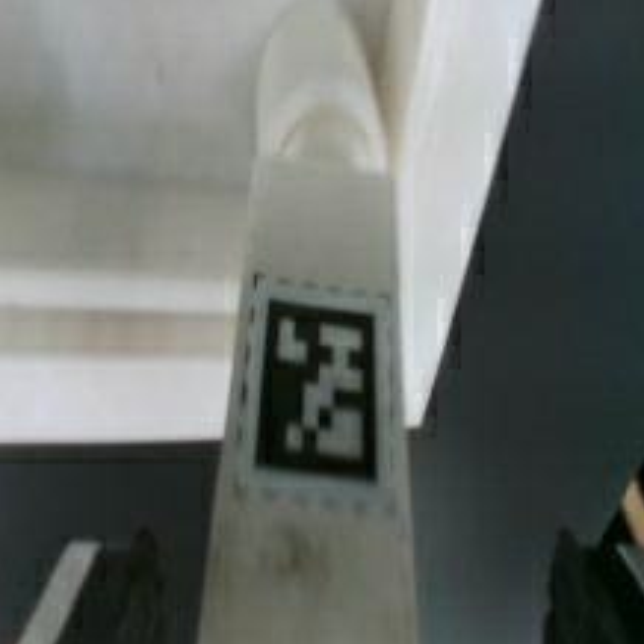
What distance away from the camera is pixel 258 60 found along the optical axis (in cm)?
13.1

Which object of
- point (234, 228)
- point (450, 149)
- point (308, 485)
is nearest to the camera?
point (308, 485)

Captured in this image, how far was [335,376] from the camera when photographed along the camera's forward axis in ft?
0.273

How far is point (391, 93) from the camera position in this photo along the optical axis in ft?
0.400

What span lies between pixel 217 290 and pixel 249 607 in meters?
0.072

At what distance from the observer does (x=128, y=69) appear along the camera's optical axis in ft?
0.417

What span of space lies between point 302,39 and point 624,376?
0.186 m

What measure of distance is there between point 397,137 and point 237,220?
5.2 centimetres

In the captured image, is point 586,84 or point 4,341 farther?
point 586,84

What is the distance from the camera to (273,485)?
76mm

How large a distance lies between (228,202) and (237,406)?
0.072m

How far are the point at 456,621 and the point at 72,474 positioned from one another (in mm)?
233

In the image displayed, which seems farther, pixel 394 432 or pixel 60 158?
pixel 60 158

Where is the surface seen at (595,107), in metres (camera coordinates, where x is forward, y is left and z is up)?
(0.154, -0.090, 0.040)

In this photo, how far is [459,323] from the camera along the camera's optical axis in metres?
0.189

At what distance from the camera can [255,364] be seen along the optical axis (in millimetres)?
83

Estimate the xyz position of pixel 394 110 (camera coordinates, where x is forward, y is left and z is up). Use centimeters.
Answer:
(11.9, -1.8, 3.0)

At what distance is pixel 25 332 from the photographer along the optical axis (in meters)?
0.128

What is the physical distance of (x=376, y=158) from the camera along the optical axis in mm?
113

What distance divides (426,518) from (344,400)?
0.182 m

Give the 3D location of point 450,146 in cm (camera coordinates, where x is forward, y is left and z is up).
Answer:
(11.9, -3.3, 2.5)

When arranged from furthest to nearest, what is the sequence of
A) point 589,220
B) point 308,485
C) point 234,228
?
point 589,220 > point 234,228 > point 308,485

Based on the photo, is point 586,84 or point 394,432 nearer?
point 394,432
